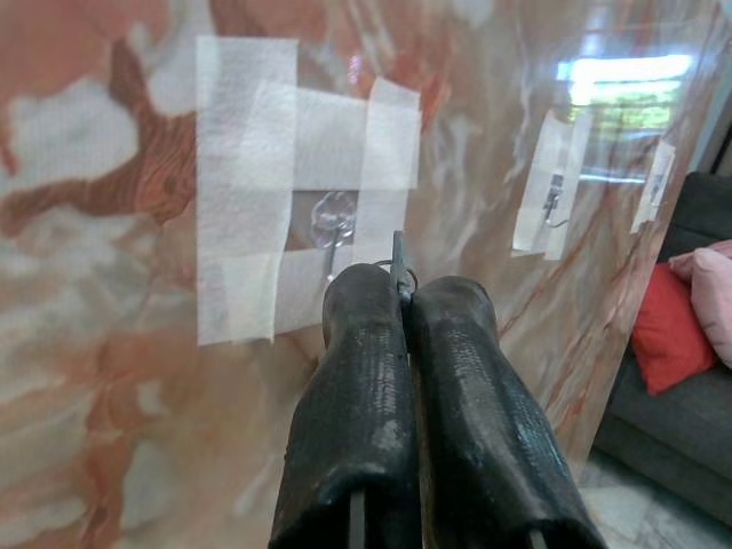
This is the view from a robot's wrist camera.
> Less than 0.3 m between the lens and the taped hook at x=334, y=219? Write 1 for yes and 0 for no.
1
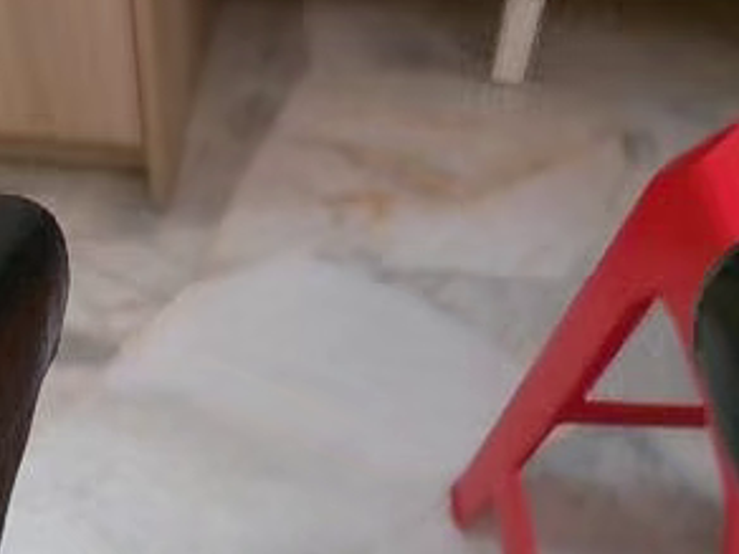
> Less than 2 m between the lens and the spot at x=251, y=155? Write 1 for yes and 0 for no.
1
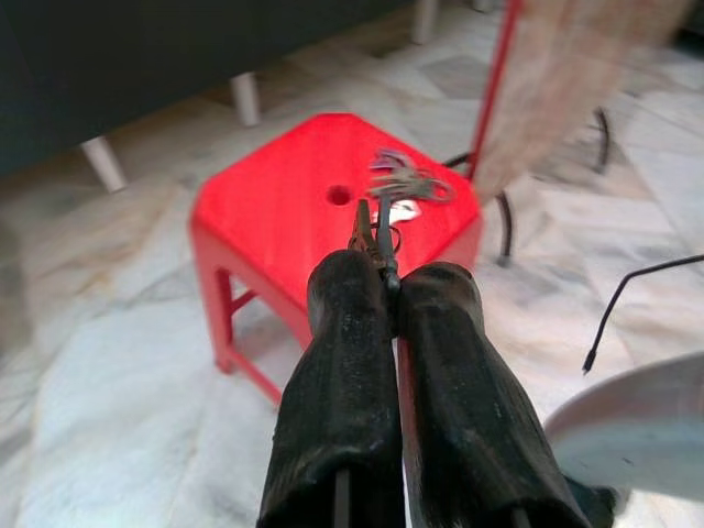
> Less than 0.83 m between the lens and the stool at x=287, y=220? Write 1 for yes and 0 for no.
1
